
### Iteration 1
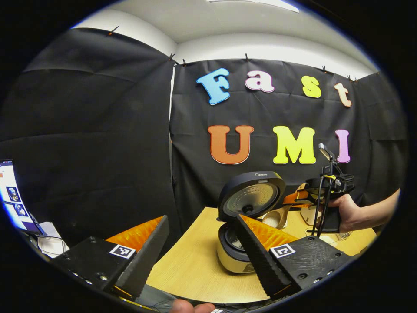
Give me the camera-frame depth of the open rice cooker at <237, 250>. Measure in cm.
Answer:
28.5 centimeters
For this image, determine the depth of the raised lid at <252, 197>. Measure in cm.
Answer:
41.0 centimeters
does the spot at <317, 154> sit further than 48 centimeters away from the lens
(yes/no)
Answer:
yes
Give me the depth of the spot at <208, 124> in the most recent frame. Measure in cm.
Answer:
95.8 centimeters
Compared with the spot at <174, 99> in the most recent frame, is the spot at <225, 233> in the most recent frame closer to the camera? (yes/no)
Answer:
yes

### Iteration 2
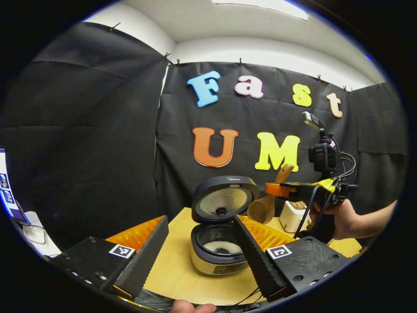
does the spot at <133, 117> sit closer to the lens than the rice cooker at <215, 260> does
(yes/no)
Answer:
no
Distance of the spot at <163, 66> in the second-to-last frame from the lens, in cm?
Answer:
79.0 centimeters

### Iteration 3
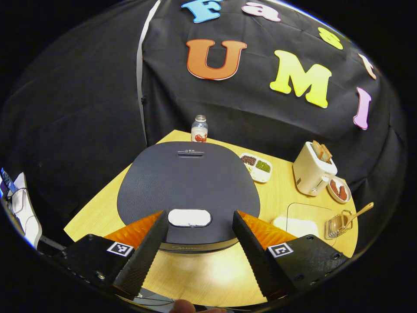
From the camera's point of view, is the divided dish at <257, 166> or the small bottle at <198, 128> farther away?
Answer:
the divided dish
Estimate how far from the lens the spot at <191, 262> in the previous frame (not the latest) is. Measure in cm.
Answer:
35.4 centimeters

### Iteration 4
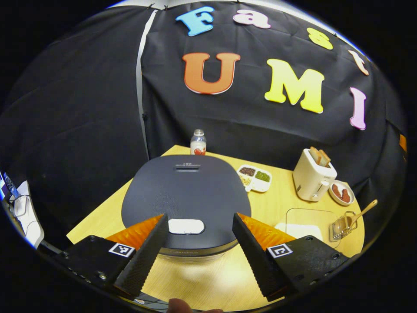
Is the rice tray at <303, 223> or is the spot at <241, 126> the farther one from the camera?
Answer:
the spot at <241, 126>
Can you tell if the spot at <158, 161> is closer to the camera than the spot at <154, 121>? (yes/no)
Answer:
yes
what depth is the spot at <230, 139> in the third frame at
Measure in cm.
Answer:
74.9 centimeters
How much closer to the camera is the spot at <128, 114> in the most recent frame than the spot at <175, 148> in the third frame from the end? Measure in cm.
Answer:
27.2 centimeters

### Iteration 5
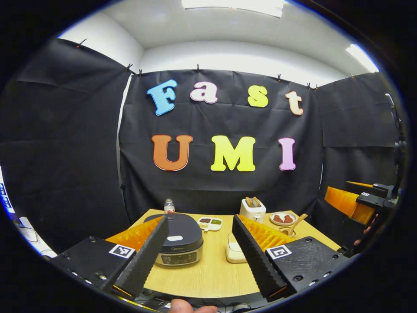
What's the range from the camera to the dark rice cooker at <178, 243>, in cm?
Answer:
32.0 centimeters
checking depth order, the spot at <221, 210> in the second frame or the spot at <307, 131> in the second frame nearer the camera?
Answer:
the spot at <221, 210> in the second frame
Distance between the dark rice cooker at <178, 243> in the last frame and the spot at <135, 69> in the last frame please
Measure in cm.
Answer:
144.9 centimeters
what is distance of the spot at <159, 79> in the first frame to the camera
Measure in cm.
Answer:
78.9 centimeters
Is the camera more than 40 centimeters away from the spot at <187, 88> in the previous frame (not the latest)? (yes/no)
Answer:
yes
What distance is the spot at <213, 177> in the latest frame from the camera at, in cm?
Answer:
100.1 centimeters
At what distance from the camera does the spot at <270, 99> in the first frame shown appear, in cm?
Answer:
84.8 centimeters
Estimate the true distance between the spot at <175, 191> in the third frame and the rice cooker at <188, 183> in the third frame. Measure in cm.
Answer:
2.6 centimeters
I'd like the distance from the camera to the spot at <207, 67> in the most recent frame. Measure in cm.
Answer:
103.0 centimeters
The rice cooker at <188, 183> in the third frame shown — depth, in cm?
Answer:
20.9 centimeters
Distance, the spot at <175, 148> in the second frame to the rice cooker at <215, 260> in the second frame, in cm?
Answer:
82.7 centimeters
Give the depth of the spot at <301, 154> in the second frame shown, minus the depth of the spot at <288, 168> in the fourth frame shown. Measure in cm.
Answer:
14.8 centimeters
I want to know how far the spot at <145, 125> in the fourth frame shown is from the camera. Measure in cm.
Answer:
81.6 centimeters
